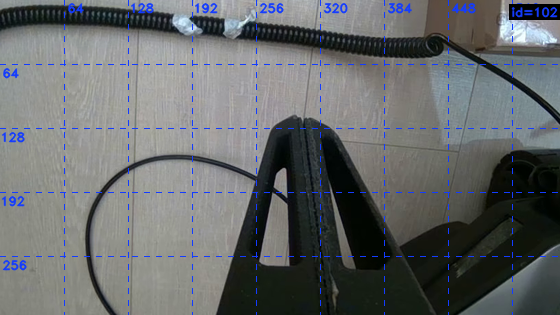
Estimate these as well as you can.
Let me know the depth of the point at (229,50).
52.6 centimeters
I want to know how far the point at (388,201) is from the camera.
58.7 centimeters
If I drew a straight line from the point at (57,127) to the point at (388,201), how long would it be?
43.6 centimeters
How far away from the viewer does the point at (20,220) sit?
59.3 centimeters
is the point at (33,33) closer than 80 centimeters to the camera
yes
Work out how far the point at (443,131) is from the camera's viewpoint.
56.1 centimeters
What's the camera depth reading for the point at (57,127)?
55.3 centimeters
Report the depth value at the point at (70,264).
61.5 centimeters
